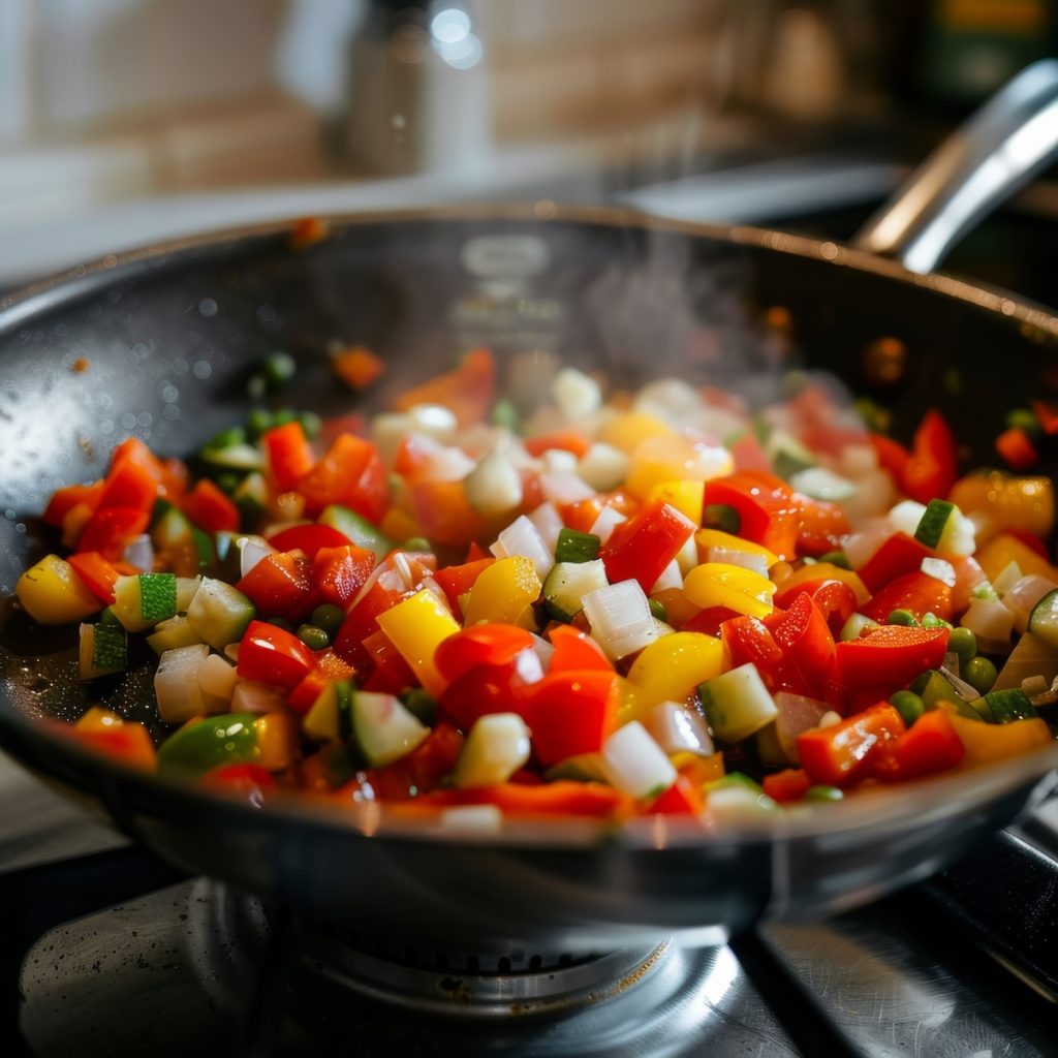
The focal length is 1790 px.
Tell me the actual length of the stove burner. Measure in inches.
3.8 inches

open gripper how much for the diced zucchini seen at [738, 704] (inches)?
0.6 inches

